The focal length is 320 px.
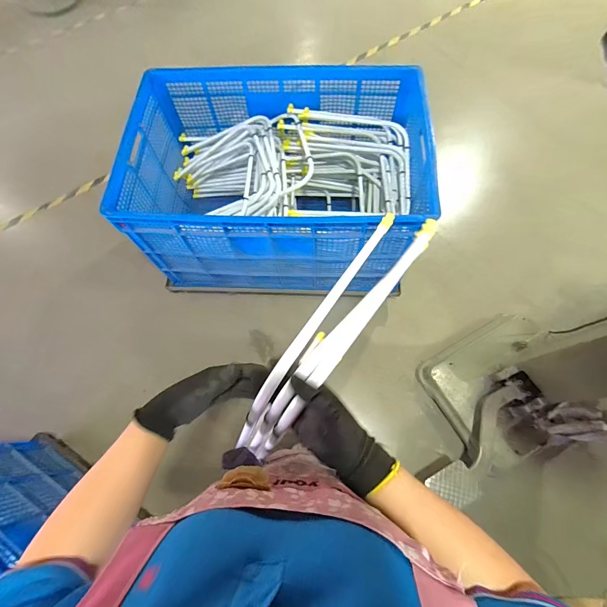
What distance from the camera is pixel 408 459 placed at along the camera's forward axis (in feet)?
4.66

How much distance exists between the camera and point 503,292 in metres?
1.79

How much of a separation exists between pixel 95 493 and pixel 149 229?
935 mm

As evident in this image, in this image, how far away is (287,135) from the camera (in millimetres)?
1424

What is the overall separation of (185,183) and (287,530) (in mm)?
1678

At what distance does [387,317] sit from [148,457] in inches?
51.60

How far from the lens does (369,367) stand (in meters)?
1.54

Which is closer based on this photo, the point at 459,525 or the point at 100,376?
the point at 459,525

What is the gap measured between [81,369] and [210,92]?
183.0 centimetres

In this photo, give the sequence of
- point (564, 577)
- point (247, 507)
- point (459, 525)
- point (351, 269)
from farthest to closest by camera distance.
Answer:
point (564, 577), point (351, 269), point (459, 525), point (247, 507)

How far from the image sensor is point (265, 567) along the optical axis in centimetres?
19.6

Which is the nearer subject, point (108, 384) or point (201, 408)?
point (201, 408)

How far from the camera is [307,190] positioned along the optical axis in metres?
1.59

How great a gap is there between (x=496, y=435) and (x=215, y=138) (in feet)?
5.60

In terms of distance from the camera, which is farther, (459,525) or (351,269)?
(351,269)

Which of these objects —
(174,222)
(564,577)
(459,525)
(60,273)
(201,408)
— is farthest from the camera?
(60,273)

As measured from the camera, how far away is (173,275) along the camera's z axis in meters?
1.42

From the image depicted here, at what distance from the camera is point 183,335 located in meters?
2.21

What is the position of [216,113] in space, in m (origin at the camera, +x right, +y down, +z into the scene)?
(-0.377, -0.828, 1.399)

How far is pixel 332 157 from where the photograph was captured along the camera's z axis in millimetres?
1466

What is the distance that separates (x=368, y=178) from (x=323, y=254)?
0.44 m

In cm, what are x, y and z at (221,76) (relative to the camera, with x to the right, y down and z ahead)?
(-32.2, -89.1, 126.4)

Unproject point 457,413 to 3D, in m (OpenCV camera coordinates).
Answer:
(0.643, 0.460, 1.345)
